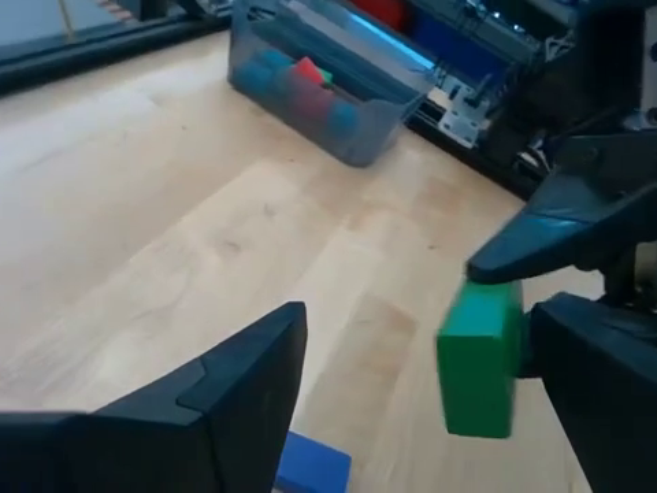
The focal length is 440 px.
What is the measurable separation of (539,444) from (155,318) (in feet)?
0.897

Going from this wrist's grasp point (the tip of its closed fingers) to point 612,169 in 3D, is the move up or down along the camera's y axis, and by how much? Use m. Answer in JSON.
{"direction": "up", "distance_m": 0.046}

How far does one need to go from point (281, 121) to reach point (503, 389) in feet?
1.347

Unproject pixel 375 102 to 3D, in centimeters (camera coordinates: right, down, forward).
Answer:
(4.4, -13.3, 40.9)

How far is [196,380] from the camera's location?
0.069 meters

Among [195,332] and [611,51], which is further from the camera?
[195,332]

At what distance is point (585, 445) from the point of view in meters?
0.078

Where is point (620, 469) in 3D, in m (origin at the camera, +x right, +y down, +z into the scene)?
(0.048, 0.037, 0.068)

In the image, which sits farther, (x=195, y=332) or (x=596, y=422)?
(x=195, y=332)

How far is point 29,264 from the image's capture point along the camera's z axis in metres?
0.268

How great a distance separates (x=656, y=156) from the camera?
0.125 metres

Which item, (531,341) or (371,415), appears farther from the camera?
(371,415)

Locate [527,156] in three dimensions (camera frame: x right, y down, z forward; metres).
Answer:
(0.259, -0.116, 0.553)

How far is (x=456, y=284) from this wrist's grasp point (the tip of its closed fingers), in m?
0.298

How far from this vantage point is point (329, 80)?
1.612ft

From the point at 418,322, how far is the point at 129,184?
237 mm

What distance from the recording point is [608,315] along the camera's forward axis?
0.473 ft

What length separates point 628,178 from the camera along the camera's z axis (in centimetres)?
13.4

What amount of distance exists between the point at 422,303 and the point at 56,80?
346 millimetres

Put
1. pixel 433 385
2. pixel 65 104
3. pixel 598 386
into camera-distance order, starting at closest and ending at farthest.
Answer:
pixel 598 386, pixel 433 385, pixel 65 104

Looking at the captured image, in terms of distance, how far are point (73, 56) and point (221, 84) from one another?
0.130m

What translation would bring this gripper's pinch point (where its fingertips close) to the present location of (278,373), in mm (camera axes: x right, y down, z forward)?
(-31, 5, -20)

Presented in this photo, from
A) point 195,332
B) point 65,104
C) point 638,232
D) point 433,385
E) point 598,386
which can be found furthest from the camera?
point 65,104

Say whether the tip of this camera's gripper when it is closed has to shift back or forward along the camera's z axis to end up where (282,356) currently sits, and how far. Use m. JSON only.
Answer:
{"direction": "back", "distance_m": 0.018}

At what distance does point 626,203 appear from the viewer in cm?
12.3

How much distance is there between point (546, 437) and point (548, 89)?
0.348 metres

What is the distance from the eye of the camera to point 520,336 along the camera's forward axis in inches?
4.62
